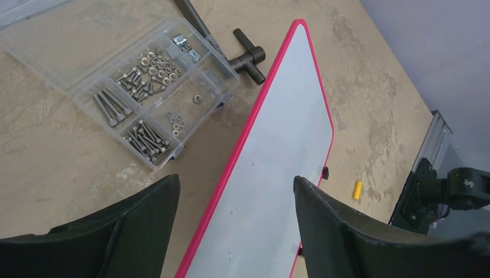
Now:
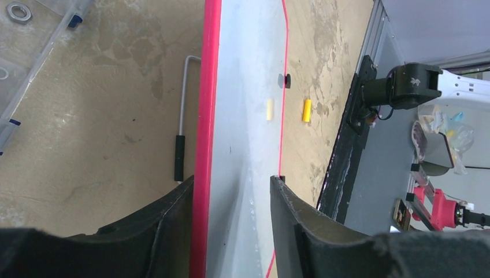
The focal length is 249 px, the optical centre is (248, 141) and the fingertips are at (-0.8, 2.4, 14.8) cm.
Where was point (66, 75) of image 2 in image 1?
[206, 130]
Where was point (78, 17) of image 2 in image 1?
[222, 103]
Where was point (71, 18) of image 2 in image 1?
[219, 103]
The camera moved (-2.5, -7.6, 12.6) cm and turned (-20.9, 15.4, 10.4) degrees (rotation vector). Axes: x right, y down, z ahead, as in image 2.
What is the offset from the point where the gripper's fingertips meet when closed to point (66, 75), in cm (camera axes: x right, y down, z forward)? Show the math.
In image 1: (206, 130)
Lens distortion: small
Without the rotation = (206, 130) rotated by (20.9, -15.4, -10.4) degrees = (114, 44)
Disparity in x = 114 − 66 = 48 px
Pixels from centre = 114 − 248 = -134 px
Depth = (focal length × move right − pixels from centre × move ahead) ÷ disparity = (249 × (-2.5) − (-134) × 12.6) ÷ 48 = (-622.5 − (-1688.4)) ÷ 48 = 1065.9 ÷ 48 = 22.2 cm
Right of the camera ≈ -16.5 cm
Down from the camera ≈ -5.9 cm
From the fingertips = (right, down, depth) − fingertips = (-16.5, -5.9, 22.2) − (-0.8, 2.4, 14.8) = (-15.7, -8.3, 7.4) cm
Between the fingers? no
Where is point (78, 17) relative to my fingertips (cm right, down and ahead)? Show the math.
In image 1: (222, 103)
Lens distortion: small
Without the rotation = (222, 103) rotated by (20.9, -15.4, -10.4) degrees = (124, 6)
Disparity in x = 124 − 78 = 46 px
Pixels from centre = 124 − 248 = -124 px
Depth = (focal length × move right − pixels from centre × move ahead) ÷ disparity = (249 × (-2.5) − (-124) × 12.6) ÷ 46 = (-622.5 − (-1562.4)) ÷ 46 = 939.9 ÷ 46 = 20.4 cm
Right of the camera ≈ -14.2 cm
Down from the camera ≈ -10.2 cm
From the fingertips = (right, down, depth) − fingertips = (-14.2, -10.2, 20.4) − (-0.8, 2.4, 14.8) = (-13.4, -12.6, 5.6) cm
Between the fingers? no
